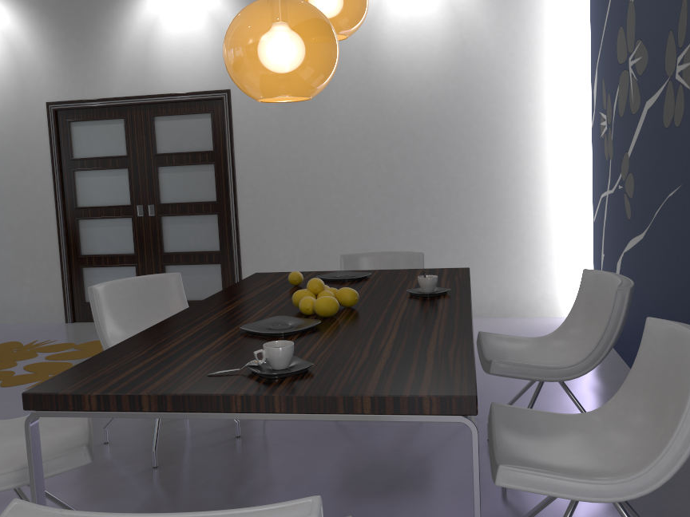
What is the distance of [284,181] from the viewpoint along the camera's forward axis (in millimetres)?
6175

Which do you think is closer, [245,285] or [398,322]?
[398,322]

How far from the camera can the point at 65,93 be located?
6.40 metres

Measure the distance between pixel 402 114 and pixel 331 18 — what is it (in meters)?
3.18

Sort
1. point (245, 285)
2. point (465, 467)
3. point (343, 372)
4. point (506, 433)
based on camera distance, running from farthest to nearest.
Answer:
point (245, 285) → point (465, 467) → point (506, 433) → point (343, 372)

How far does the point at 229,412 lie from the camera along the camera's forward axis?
5.57 feet

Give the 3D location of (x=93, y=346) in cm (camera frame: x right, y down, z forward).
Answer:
(-201, 70, 567)

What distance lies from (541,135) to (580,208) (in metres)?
0.68

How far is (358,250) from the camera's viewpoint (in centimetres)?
615

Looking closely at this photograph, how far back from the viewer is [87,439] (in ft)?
7.50

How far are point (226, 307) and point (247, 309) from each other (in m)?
0.11

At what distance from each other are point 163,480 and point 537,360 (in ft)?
5.57

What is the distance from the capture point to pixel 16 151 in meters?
6.56

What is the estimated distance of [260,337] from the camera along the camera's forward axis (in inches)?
88.9

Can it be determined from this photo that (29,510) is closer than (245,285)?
Yes

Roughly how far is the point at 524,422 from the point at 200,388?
1.06 m

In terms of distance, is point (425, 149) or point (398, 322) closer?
point (398, 322)

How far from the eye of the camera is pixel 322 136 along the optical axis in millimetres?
6070

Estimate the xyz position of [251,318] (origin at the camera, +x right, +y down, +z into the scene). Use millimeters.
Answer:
(-340, 218, 2568)

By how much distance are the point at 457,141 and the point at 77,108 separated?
3421 millimetres

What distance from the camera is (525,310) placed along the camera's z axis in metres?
5.98

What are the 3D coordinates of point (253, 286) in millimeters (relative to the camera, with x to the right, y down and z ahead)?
(-426, 132, 3302)

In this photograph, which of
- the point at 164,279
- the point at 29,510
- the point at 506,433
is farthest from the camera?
the point at 164,279
